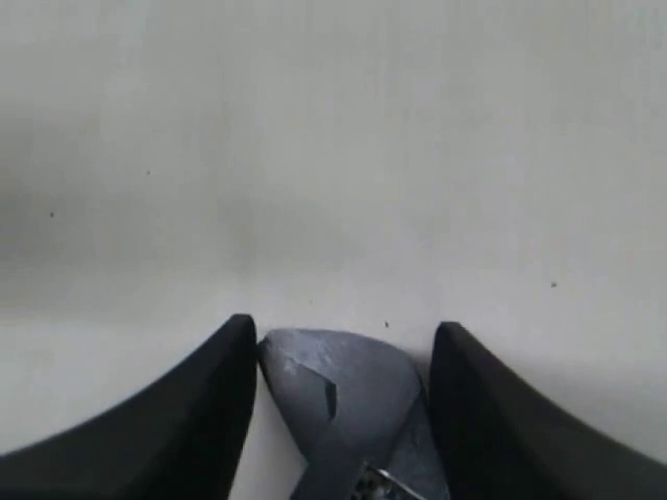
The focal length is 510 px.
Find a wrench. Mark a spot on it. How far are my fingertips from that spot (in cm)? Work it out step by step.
Where the fingertips would meet: at (339, 371), depth ~ 12.0 cm
Wrench: at (344, 396), depth ~ 11.0 cm
Forward = object depth - fingertip depth = 11.0 - 12.0 = -1.0 cm
Right of the fingertips ~ 0.1 cm
Down from the fingertips ~ 0.2 cm
Distance = sqrt(forward**2 + right**2 + down**2) = sqrt((-1.0)**2 + 0.1**2 + 0.2**2) = 1.0 cm
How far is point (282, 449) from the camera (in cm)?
12.7
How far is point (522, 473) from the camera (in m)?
0.07
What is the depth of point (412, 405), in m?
0.11
